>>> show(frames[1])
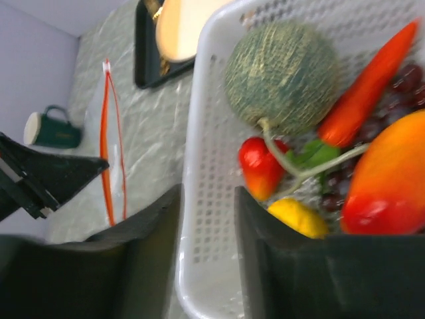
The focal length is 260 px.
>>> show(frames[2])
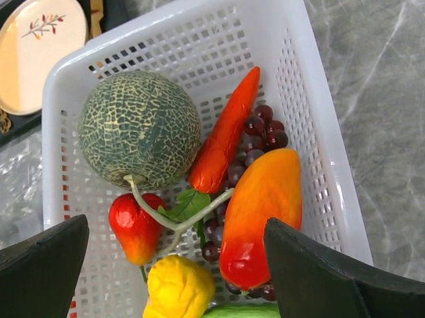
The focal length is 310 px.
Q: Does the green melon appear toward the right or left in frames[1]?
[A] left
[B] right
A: B
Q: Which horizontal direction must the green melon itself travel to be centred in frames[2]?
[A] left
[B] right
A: B
